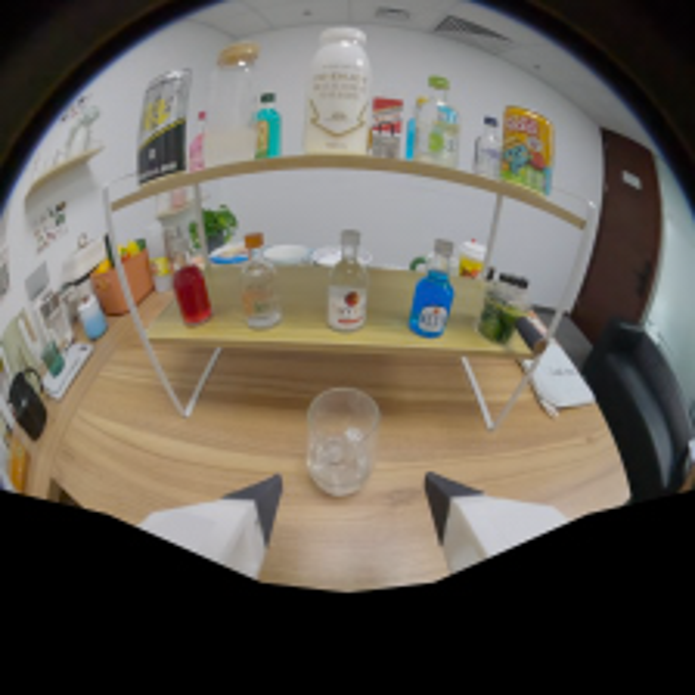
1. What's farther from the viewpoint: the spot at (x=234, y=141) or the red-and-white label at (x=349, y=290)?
the red-and-white label at (x=349, y=290)
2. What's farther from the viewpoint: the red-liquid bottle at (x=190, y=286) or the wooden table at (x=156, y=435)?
the wooden table
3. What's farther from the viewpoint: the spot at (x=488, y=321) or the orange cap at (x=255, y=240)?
the spot at (x=488, y=321)
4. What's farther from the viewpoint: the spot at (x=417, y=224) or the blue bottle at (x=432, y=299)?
the spot at (x=417, y=224)
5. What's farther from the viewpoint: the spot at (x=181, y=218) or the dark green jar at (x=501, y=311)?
the spot at (x=181, y=218)
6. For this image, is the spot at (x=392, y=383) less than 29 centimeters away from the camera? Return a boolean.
false
